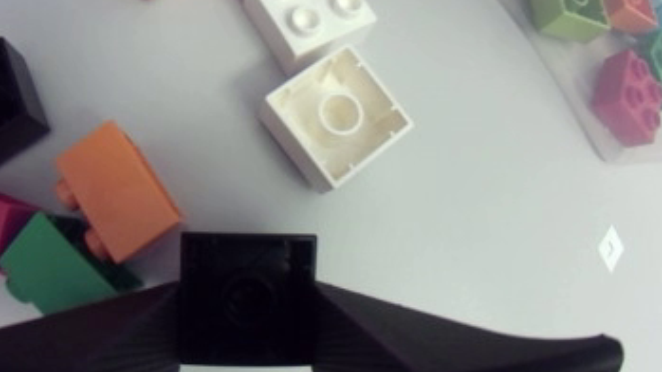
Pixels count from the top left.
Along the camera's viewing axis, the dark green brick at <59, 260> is 9 cm out.
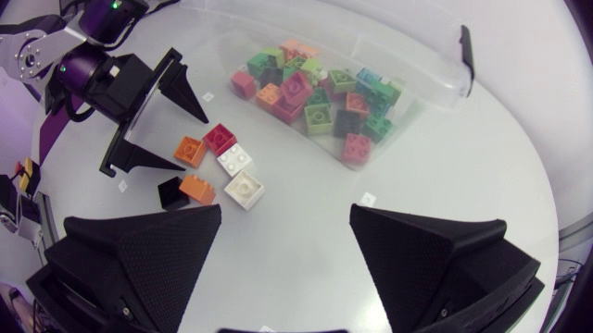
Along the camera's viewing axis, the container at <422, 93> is 9 cm out.
